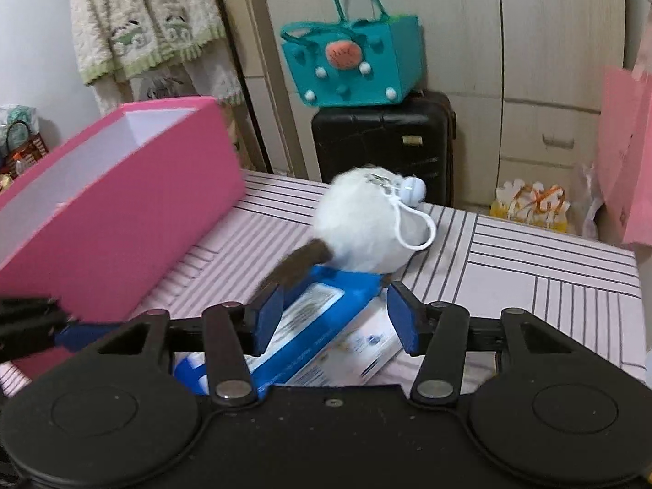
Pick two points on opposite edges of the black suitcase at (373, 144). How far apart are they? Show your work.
Actual size ≈ 35.5 cm
Opposite edges: (315, 142), (452, 148)
Size in pixels = √((452 − 315)² + (148 − 142)²) = 137 px
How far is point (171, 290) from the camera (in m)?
0.257
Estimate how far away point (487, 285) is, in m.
0.216
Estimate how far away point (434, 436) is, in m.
0.043
